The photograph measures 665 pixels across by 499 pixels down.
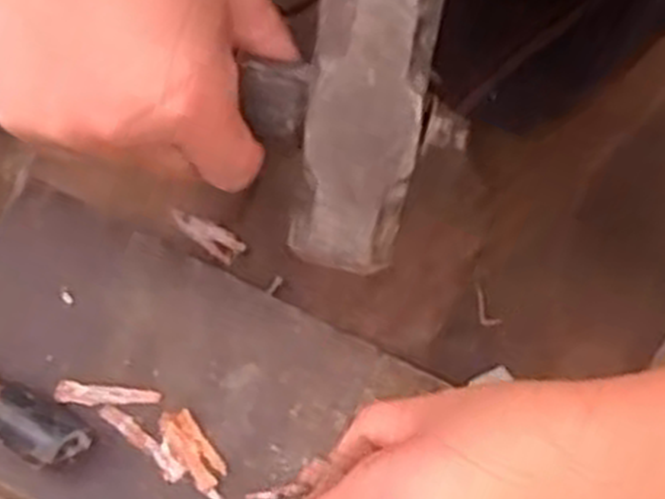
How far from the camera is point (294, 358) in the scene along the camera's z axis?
16.80 inches

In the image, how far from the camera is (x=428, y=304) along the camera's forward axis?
0.509 metres

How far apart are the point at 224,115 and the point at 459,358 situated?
20.2cm

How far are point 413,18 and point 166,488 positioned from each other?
0.200m

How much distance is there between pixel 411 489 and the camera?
0.328 m

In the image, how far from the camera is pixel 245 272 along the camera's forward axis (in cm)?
50.8

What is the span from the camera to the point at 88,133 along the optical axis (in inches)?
13.40

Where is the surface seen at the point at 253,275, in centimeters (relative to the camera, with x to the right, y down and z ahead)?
(-3.8, 1.3, 50.8)

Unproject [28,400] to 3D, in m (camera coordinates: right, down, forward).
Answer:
(-0.113, 0.057, 0.390)

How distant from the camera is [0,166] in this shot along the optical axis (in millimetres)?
527

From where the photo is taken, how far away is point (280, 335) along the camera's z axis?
16.96 inches

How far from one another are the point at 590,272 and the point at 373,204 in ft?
0.631

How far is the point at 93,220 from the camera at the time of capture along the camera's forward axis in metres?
0.451

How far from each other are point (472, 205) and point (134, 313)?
0.627 feet

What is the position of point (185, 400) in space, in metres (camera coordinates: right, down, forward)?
(-0.058, 0.061, 0.414)

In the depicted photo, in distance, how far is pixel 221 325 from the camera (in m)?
0.431
